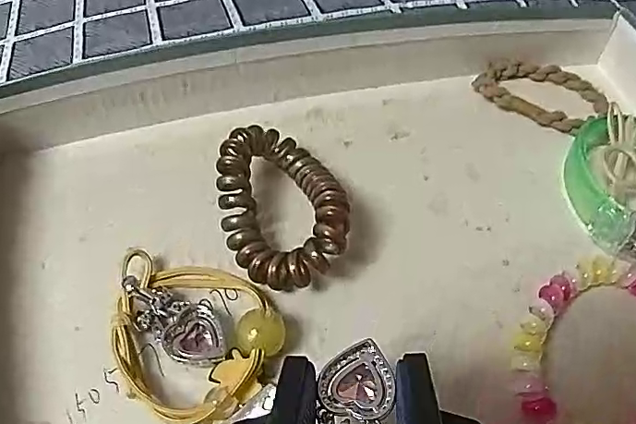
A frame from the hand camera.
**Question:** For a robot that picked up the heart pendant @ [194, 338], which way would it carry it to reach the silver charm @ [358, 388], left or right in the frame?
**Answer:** right

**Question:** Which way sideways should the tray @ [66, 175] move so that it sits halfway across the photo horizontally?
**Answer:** right

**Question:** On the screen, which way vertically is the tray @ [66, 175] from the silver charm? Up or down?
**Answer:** up

